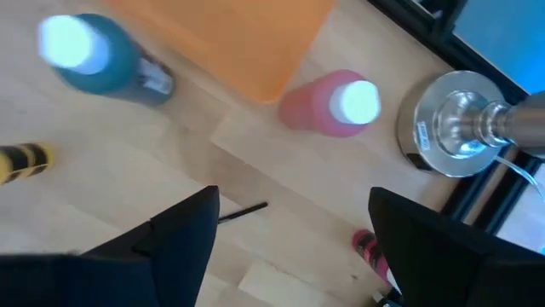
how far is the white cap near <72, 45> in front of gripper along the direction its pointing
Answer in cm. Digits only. 6.1
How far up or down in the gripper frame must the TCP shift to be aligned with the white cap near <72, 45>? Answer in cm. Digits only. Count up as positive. 5.7
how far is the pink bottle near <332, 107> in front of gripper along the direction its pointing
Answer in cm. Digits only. 8.7
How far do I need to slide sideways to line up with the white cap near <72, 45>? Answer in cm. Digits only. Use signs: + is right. -11.7
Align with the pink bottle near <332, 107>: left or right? right
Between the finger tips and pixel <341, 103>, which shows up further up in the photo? pixel <341, 103>
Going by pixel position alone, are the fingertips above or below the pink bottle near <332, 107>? below
